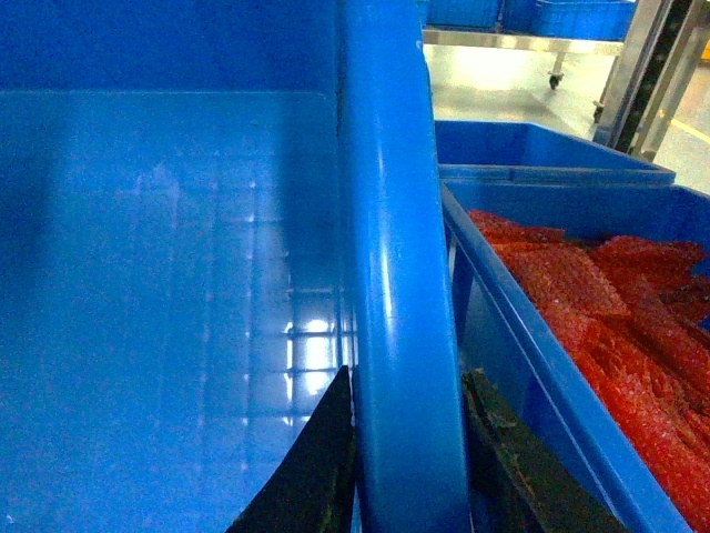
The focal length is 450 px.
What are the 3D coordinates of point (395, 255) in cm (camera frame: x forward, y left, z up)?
(8.1, -0.6, 0.3)

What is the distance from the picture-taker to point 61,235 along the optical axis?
9.75 inches

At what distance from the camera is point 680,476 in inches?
10.48

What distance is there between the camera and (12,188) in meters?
0.259

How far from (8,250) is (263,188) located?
139 millimetres

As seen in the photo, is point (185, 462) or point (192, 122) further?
point (192, 122)

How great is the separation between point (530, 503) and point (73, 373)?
0.236 metres

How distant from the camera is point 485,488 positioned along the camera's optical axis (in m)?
0.079

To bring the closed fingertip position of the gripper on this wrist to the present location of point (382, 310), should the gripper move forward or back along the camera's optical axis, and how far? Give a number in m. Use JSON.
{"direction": "back", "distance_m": 0.024}

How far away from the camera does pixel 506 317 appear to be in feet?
1.031

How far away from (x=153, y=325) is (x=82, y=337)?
0.134 ft

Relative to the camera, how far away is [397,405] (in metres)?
0.074

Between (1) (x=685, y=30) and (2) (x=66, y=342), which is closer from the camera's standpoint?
(2) (x=66, y=342)

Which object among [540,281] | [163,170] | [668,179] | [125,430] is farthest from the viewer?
[668,179]

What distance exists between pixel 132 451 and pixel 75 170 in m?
0.165

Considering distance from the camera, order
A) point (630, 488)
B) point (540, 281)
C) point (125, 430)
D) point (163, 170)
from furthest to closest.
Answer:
point (540, 281), point (163, 170), point (125, 430), point (630, 488)

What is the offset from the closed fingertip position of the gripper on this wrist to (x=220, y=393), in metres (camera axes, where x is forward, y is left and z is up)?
(0.109, 0.077, -0.034)

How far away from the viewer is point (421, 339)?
0.252ft

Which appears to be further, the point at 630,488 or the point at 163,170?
the point at 163,170

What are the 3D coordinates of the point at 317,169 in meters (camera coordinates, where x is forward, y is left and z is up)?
(0.265, 0.028, 0.063)

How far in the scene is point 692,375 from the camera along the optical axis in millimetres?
384

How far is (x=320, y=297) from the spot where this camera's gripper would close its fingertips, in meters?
0.154

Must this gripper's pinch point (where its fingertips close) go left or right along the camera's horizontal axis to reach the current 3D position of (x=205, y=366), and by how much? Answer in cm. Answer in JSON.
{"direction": "left", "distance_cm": 8.5}

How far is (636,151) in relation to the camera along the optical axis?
82.9cm

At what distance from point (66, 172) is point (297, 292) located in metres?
0.156

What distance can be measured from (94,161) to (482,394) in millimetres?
269

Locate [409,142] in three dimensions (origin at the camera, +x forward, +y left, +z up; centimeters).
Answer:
(8.8, -0.9, 2.6)
